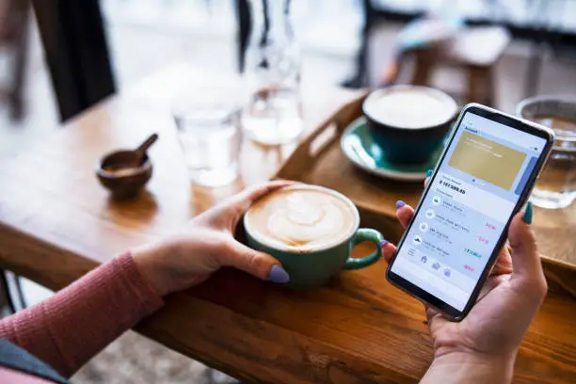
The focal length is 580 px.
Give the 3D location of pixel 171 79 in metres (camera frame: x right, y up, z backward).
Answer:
(-0.27, 0.26, -1.35)

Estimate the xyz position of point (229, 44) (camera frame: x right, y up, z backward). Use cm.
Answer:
(-32, 79, -313)

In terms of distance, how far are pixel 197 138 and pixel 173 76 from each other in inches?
17.0

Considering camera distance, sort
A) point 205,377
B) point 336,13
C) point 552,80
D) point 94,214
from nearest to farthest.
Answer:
point 94,214 → point 205,377 → point 552,80 → point 336,13

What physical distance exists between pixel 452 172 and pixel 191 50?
2645 mm

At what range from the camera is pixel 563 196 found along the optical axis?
839mm

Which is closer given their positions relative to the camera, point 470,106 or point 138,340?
point 470,106

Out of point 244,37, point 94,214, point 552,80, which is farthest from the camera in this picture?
point 552,80

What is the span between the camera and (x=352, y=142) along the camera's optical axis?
3.17 ft

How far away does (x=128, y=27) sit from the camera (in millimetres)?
3371

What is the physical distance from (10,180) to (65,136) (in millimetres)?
165

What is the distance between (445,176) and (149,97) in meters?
0.80

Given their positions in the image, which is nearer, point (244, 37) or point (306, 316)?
point (306, 316)

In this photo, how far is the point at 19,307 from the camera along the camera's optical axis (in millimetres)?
1317

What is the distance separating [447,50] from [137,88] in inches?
45.5

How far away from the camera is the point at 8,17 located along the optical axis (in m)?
2.32

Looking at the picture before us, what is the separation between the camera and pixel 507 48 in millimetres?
2855

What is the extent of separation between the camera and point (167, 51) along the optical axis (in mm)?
3121

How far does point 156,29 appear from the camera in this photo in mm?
3354

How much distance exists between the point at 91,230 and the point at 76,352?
0.70ft

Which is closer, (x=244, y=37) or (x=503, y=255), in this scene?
(x=503, y=255)

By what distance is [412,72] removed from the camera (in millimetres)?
2104

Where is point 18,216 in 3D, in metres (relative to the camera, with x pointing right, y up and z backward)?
(-0.43, -0.04, -0.92)
